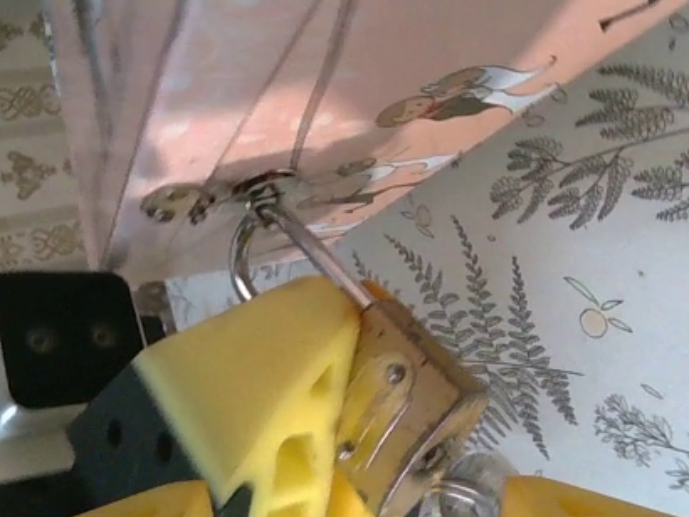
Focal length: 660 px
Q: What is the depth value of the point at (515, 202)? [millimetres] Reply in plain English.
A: The camera is 182 mm from the point at (515, 202).
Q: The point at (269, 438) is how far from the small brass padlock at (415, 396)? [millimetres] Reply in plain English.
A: ~25 mm
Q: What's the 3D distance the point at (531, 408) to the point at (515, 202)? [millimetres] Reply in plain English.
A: About 63 mm, straight-line.
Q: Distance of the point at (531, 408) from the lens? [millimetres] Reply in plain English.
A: Close to 195 mm.
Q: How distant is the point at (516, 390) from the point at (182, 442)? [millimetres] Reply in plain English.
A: Around 121 mm, point to point.
